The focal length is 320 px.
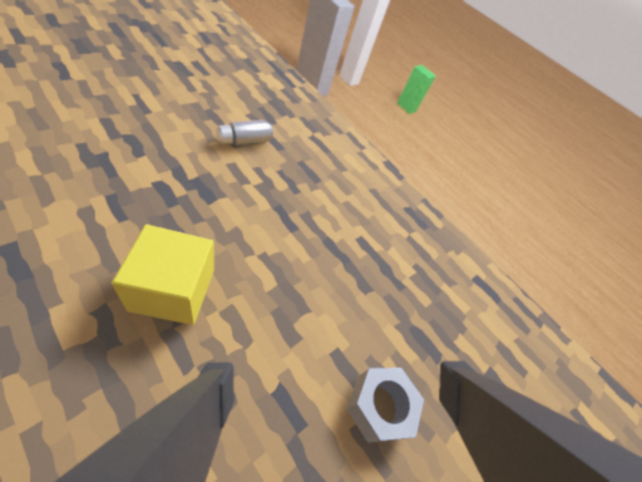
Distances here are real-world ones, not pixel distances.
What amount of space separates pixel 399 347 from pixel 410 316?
2.8cm

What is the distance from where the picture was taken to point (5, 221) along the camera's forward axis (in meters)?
0.215

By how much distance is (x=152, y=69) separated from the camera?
346 millimetres

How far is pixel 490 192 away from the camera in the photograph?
1763 millimetres

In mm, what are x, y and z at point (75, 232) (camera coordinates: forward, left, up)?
(223, 171, 6)

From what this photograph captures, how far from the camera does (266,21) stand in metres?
2.223

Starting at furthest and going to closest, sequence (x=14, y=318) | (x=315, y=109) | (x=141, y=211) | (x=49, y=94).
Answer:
(x=315, y=109) > (x=49, y=94) > (x=141, y=211) > (x=14, y=318)

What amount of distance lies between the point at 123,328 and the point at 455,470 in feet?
0.738

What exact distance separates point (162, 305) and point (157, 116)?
0.687 feet

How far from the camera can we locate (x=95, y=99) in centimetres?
30.0

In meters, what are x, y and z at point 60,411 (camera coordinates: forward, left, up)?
(0.167, 0.136, -0.089)

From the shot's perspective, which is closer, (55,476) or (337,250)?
(55,476)

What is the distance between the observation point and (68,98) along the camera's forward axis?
292mm

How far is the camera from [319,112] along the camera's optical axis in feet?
1.256

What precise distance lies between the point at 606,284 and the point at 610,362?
0.452 meters

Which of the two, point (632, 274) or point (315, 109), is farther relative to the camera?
point (632, 274)

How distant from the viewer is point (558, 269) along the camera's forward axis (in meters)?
1.548
